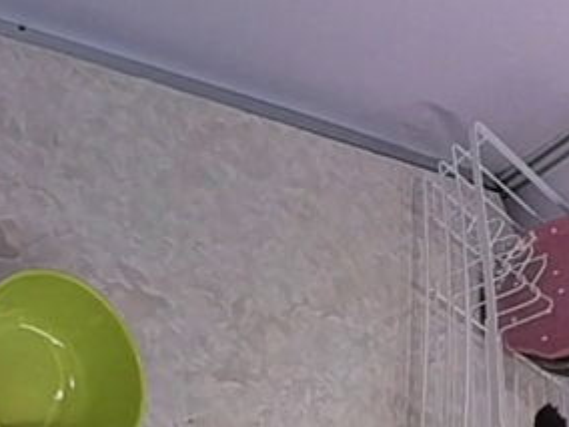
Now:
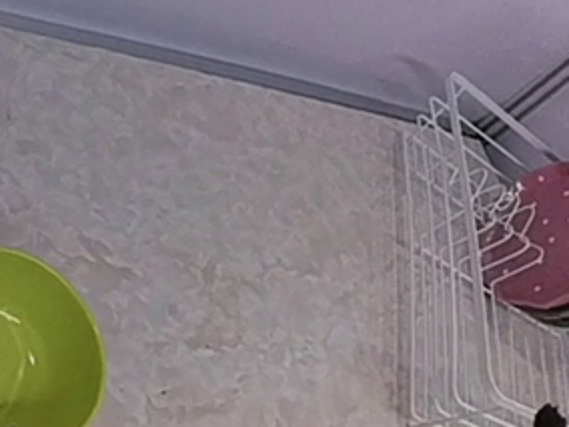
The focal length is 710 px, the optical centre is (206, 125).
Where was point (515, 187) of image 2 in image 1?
[529, 237]
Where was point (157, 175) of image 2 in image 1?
[194, 208]
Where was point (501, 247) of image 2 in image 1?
[513, 296]
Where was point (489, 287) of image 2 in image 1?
[499, 335]
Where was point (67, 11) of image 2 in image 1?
[115, 39]
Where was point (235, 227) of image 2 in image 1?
[265, 264]
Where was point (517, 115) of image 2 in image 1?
[539, 170]
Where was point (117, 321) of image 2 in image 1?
[150, 349]
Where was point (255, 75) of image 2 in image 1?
[290, 115]
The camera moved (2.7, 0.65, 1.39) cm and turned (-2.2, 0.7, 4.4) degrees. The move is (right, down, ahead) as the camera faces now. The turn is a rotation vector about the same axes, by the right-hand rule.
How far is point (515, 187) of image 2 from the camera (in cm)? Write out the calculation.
Match in image 1: (529, 237)
Lens distortion: too large to triangulate
Estimated depth ≈ 79.8 cm
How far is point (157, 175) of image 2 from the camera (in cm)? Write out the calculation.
Match in image 1: (194, 208)
Lens distortion: small
With the camera's turn undone = (194, 208) rotated by (2.2, -0.7, -4.4) degrees = (191, 182)
Disparity in x = 191 - 157 = 34 px
Pixels from centre = 191 - 206 = -15 px
Depth = (focal length * move right - pixels from centre * move ahead) / disparity = (710 * 2.7 - (-15) * 1.39) / 34 = (1917 - (-20.85)) / 34 = 1937.85 / 34 = 57.0 cm
